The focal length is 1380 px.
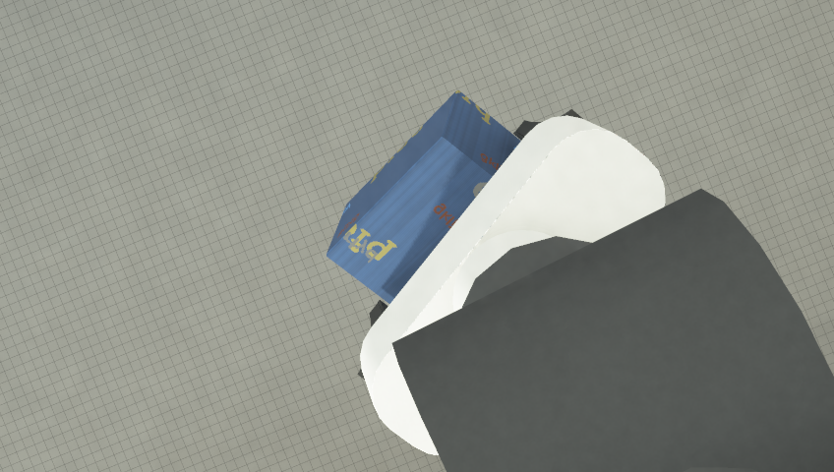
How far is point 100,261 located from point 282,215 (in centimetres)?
22.2

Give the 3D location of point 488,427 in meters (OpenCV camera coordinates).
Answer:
(0.017, 0.045, 0.327)

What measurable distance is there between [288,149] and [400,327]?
1.156m

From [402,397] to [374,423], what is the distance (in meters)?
1.156

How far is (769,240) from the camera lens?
5.352 feet

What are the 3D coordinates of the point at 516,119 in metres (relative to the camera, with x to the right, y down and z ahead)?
(0.118, -0.138, 1.631)

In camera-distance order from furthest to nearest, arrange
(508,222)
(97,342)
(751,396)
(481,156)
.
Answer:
(97,342) → (481,156) → (508,222) → (751,396)

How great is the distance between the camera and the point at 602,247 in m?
0.357

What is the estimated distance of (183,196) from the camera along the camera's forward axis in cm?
163.0

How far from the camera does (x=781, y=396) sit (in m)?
0.324

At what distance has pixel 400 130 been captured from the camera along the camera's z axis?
1630 millimetres

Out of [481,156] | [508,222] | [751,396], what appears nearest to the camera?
[751,396]

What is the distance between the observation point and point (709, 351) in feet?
1.063

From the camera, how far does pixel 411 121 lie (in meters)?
1.630

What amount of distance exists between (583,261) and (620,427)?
4.9 cm

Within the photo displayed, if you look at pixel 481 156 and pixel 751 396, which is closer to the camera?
pixel 751 396

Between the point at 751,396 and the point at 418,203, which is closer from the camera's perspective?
the point at 751,396

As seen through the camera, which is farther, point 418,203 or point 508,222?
point 418,203

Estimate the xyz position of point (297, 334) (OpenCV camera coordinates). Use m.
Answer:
(-0.142, 0.117, 1.631)

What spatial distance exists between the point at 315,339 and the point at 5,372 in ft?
1.212

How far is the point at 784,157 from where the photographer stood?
1.631 m

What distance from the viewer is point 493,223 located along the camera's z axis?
0.481m

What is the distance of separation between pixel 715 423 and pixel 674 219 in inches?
2.19
